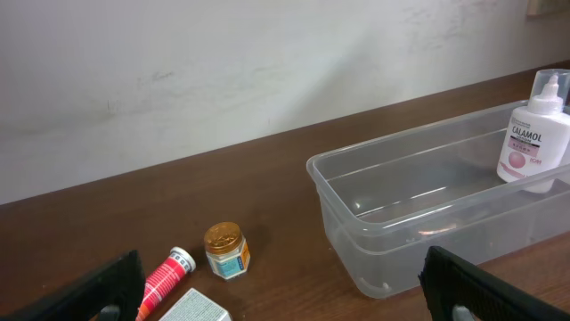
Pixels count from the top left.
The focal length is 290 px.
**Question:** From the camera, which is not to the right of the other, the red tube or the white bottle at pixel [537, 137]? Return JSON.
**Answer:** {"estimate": "the red tube"}

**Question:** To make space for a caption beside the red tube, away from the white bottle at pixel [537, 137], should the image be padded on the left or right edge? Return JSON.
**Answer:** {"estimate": "left"}

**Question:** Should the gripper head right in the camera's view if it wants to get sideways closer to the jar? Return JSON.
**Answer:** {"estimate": "no"}

